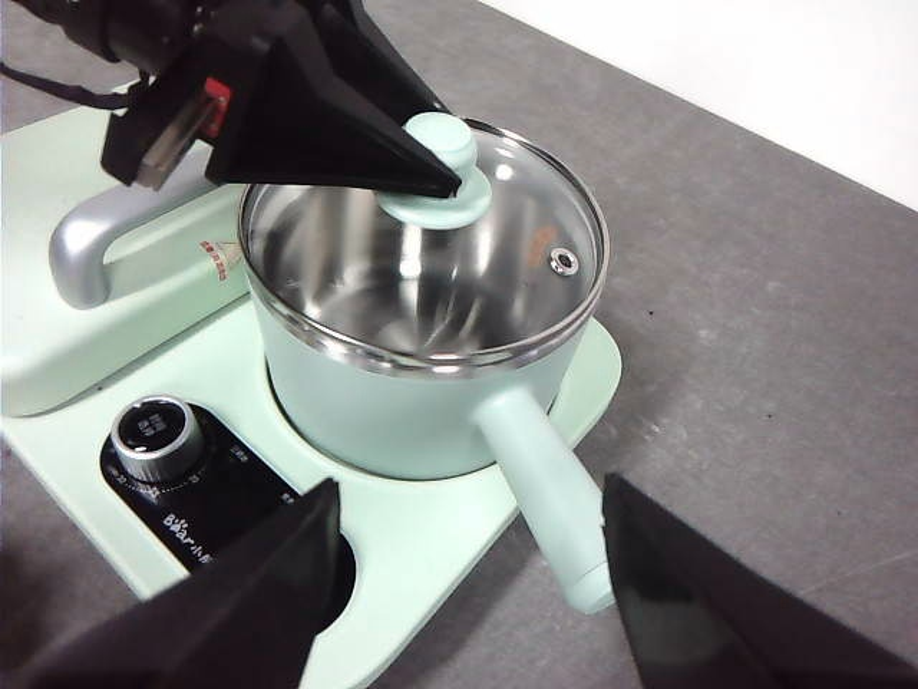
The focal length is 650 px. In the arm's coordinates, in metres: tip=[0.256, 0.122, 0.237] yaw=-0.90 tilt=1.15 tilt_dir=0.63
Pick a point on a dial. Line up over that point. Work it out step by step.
Dial: pixel (155, 431)
Going straight down, the gripper lands: below the picture
Offset right in the picture ≈ -0.123 m
Offset up in the picture ≈ 0.100 m
Picture right, in the arm's axes = (cos(yaw), sin(yaw)) = (cos(-0.90), sin(-0.90)) = (0.622, -0.783)
Picture up, in the arm's axes = (-sin(yaw), cos(yaw)) = (0.783, 0.622)
Move = offset right × picture right + offset up × picture up = -0.123 × (0.622, -0.783) + 0.100 × (0.783, 0.622) = (0.002, 0.159) m
New position = tip + move = (0.256, 0.122) + (0.002, 0.159) = (0.258, 0.281) m
Distance to move = √(0.002² + 0.159²) = 0.159 m
Lined up to begin with (within 0.02 m)? 0.159 ≥ 0.02, so no
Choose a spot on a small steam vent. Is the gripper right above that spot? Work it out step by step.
Small steam vent: pixel (561, 260)
Going straight down, the gripper lands: below the picture
Offset right in the picture ≈ 0.042 m
Offset up in the picture ≈ 0.148 m
Picture right, in the arm's axes = (cos(yaw), sin(yaw)) = (cos(-0.90), sin(-0.90)) = (0.622, -0.783)
Picture up, in the arm's axes = (-sin(yaw), cos(yaw)) = (0.783, 0.622)
Move = offset right × picture right + offset up × picture up = 0.042 × (0.622, -0.783) + 0.148 × (0.783, 0.622) = (0.142, 0.059) m
New position = tip + move = (0.256, 0.122) + (0.142, 0.059) = (0.398, 0.181) m
Distance to move = √(0.142² + 0.059²) = 0.154 m
Lined up (within 0.02 m)? 0.154 ≥ 0.02, so no
